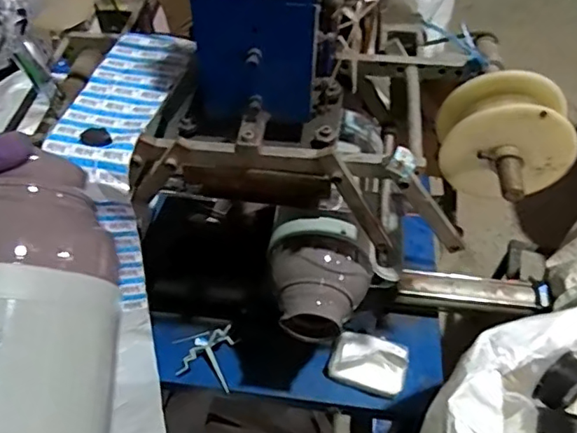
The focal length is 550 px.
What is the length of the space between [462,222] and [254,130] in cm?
152.1

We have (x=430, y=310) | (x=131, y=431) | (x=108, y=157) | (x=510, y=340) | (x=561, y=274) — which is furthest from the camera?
(x=430, y=310)

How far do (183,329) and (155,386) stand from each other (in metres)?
0.241

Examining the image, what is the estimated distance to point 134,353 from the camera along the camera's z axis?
2.474 feet

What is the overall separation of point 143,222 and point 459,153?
0.656 meters

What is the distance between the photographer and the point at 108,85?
0.667 metres

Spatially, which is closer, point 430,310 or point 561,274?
point 561,274

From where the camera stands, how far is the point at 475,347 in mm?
665

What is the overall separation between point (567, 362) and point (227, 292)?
541mm

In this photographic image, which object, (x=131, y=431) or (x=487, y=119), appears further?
(x=131, y=431)

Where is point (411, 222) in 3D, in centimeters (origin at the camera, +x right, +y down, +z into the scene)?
(25.8, 1.3, 116.4)

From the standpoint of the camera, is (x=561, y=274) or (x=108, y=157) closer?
(x=108, y=157)

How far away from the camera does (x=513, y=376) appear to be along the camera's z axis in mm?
705

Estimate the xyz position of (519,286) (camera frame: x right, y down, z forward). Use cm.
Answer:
(40.8, 12.4, 98.7)

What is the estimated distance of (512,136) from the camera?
593 mm

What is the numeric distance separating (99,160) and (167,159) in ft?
0.242

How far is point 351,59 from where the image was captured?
0.693 meters

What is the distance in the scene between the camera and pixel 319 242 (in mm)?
736

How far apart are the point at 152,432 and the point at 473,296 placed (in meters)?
0.585

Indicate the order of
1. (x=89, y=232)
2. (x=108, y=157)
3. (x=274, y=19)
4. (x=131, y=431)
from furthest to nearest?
(x=131, y=431), (x=108, y=157), (x=274, y=19), (x=89, y=232)

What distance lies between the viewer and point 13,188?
0.400 metres

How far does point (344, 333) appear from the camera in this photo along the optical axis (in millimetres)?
960

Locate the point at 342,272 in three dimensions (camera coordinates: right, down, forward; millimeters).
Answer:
(72, 75, 745)
